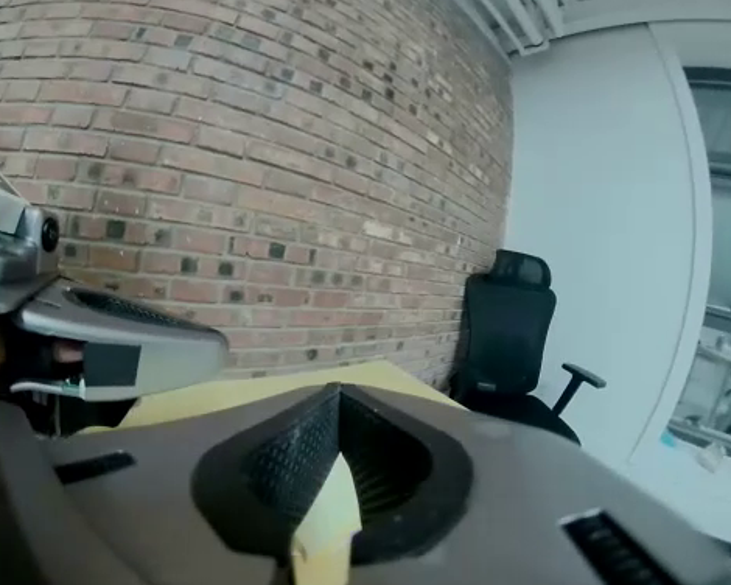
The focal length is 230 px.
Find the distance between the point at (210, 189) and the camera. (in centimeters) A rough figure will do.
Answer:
44 cm
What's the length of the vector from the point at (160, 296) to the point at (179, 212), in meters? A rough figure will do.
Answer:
0.20 m
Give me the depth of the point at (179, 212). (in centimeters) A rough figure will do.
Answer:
41 cm
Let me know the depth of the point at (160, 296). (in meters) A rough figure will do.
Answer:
0.43 m
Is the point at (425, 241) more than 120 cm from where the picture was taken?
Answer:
No
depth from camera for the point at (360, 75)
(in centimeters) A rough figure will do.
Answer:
57 cm
